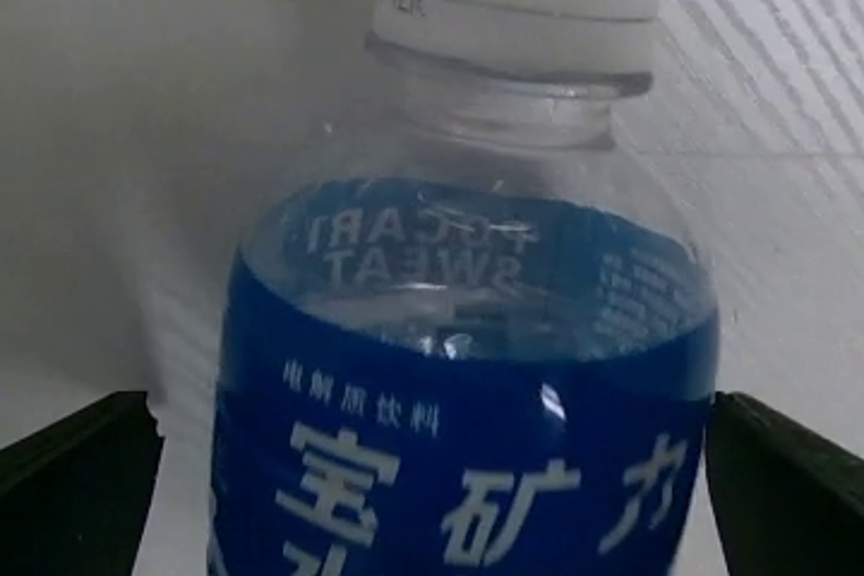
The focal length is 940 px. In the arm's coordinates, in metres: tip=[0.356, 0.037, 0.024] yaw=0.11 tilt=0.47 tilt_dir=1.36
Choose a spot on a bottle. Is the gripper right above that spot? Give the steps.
Bottle: at (464, 390)
Spot straight below the gripper: (425, 411)
Gap right in the image ≈ -0.001 m
Gap up in the image ≈ 0.029 m
Image right, in the arm's axes = (cos(yaw), sin(yaw)) = (cos(0.11), sin(0.11)) = (0.994, 0.110)
Image up, in the arm's axes = (-sin(yaw), cos(yaw)) = (-0.110, 0.994)
Move = gap right * image right + gap up * image up = -0.001 * (0.994, 0.110) + 0.029 * (-0.110, 0.994) = (-0.004, 0.029) m
New position = tip + move = (0.356, 0.037) + (-0.004, 0.029) = (0.352, 0.066) m
Distance to move = sqrt((-0.004)^2 + 0.029^2) = 0.029 m
Lined up (within 0.02 m)? 0.029 >= 0.02, so no
